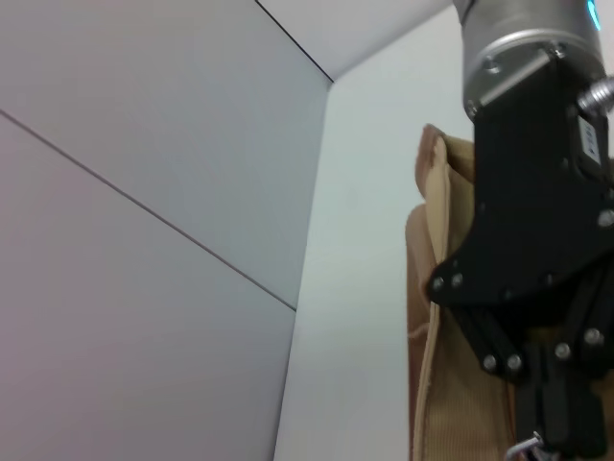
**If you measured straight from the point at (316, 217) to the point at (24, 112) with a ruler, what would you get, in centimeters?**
36.0cm

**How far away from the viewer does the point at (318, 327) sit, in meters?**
0.615m

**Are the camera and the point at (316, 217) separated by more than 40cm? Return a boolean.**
true

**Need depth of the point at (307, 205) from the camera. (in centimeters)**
72.1cm

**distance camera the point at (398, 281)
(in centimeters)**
57.1cm

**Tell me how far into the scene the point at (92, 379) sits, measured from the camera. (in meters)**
0.439m

